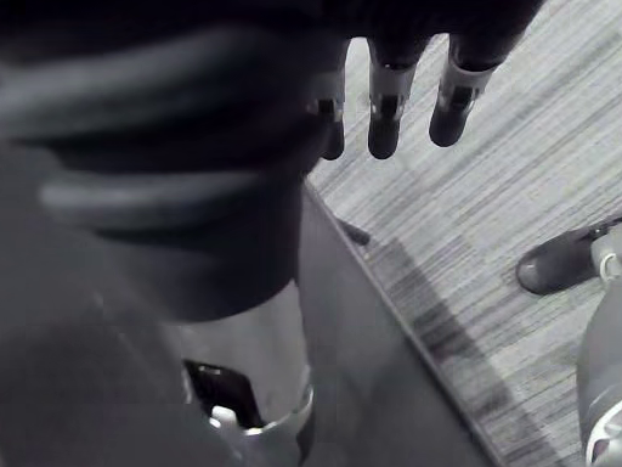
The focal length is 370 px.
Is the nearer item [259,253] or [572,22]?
[259,253]

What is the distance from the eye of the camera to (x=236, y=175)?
5.5 cm

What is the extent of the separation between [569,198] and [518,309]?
19.0 centimetres

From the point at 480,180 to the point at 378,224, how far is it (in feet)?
0.638

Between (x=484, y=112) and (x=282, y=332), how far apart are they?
66.6cm

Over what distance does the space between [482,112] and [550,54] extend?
0.428ft

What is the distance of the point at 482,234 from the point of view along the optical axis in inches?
24.00

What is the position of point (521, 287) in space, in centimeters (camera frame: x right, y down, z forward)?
(34.0, 8.6, 57.4)

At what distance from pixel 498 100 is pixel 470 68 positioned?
0.599 meters

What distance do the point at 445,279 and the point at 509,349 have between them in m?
0.148

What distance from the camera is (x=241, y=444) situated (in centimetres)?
9.1

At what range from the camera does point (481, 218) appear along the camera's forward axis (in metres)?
0.613

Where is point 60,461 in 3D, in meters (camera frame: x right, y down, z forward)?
(-0.071, 0.065, 0.105)

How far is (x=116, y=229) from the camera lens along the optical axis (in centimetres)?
5.7

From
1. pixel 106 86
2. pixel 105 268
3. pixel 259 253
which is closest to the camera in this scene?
pixel 106 86

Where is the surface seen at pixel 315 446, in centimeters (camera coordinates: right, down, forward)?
(0.2, 11.4, 19.5)

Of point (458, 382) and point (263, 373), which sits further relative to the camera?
point (458, 382)

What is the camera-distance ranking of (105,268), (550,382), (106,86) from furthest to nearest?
(550,382)
(105,268)
(106,86)

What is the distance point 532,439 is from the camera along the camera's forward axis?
1.758ft

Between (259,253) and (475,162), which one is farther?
(475,162)

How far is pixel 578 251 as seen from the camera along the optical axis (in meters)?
0.492

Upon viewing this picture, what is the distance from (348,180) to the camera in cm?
74.1

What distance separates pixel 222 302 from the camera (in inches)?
2.67
